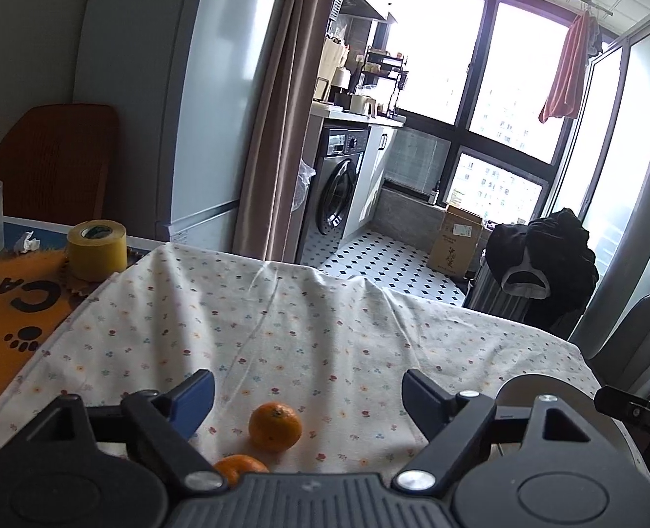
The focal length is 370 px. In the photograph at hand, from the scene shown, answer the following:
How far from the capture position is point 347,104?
185.3 cm

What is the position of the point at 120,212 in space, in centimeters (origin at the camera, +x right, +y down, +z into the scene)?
(-58.7, -15.8, 92.4)

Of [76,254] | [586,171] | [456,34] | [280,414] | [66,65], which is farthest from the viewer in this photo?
[456,34]

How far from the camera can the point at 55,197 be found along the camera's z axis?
0.764 meters

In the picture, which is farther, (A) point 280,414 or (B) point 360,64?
(B) point 360,64

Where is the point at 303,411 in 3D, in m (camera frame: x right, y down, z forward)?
(-0.018, 0.125, 0.292)

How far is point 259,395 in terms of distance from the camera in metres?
0.296

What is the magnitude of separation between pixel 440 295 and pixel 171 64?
6.340 ft

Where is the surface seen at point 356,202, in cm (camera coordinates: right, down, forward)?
(20.4, -39.8, 233.4)

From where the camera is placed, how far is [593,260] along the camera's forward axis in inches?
41.33

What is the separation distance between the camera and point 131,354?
29.4cm

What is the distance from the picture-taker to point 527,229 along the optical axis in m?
1.168

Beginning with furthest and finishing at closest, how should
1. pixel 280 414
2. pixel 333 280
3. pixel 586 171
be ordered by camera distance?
pixel 586 171 > pixel 333 280 > pixel 280 414

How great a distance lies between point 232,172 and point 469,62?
88.00 inches

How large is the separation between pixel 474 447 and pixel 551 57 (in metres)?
2.950

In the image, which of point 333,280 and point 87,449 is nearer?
point 87,449

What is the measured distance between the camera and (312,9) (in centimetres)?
97.9

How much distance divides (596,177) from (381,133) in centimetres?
138.3

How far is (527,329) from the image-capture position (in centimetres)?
53.0

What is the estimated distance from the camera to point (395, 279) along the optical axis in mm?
2225

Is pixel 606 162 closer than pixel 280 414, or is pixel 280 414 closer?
pixel 280 414

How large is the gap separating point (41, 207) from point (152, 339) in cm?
77.9

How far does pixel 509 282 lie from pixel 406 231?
1.682m
